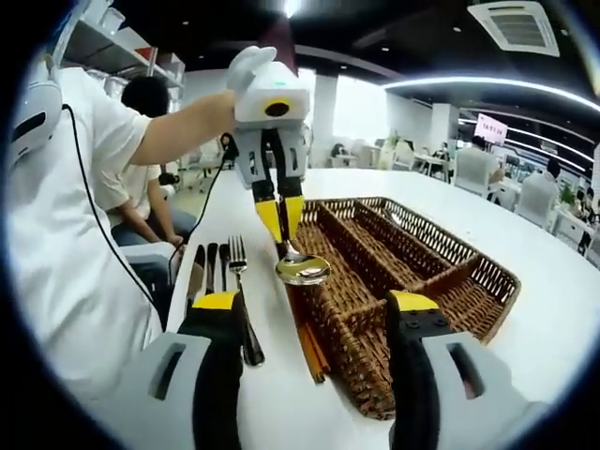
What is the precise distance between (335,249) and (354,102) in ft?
15.38

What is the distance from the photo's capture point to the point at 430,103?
4369mm

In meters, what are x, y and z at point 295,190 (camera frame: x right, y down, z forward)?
(-0.015, -0.022, 0.209)

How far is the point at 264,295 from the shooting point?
0.22m

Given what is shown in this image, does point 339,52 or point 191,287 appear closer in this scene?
point 191,287

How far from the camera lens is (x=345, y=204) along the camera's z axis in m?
0.40

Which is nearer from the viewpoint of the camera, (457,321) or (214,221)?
(457,321)

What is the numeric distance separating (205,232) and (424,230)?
40.7 cm

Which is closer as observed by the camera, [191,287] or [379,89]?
[191,287]

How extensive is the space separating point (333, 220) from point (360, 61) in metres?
4.26

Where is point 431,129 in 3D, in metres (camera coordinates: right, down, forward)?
(3.535, -2.357, 4.625)

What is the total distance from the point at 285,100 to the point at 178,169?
373.6 centimetres

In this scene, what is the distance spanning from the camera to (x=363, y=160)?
4402mm

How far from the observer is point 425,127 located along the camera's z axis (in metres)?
4.76

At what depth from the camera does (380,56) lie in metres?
2.90

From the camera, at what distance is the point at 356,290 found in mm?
228

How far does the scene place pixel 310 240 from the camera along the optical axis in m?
0.33

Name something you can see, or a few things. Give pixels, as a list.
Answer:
- white counter [553, 281]
